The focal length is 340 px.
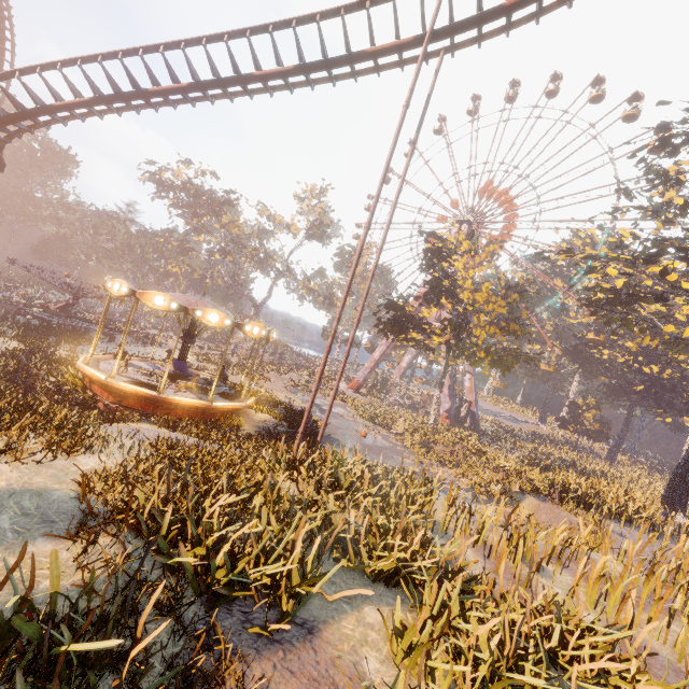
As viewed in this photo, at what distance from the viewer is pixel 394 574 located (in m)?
6.61

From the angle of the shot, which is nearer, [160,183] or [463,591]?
[463,591]

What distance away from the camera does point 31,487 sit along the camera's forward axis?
597cm

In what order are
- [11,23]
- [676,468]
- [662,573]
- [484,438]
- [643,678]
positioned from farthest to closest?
[484,438] > [11,23] > [676,468] > [662,573] > [643,678]

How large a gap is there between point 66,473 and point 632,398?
6234cm

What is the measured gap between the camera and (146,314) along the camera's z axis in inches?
2384

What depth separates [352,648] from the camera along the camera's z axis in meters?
4.78

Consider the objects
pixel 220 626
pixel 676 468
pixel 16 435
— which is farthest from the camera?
pixel 676 468

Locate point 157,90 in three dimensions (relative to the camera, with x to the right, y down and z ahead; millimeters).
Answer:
(-7633, -10361, 14078)

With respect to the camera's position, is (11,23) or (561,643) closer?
(561,643)

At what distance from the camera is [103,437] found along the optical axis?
27.9 feet

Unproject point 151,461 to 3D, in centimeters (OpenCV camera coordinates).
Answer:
(-452, 273, 805)

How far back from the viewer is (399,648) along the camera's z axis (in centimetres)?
469

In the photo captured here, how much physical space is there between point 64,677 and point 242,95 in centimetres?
1833

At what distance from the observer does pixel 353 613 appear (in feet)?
17.9

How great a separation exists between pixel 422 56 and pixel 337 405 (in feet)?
98.0

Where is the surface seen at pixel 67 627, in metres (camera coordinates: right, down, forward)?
(-2.91, 2.96, 3.61)

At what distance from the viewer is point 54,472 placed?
660 cm

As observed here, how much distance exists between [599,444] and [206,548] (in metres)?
77.8

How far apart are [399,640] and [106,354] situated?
18.3 metres

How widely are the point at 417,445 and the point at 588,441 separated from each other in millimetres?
51797

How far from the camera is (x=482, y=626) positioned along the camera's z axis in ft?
17.1

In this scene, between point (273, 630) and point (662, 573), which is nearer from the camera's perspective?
point (273, 630)
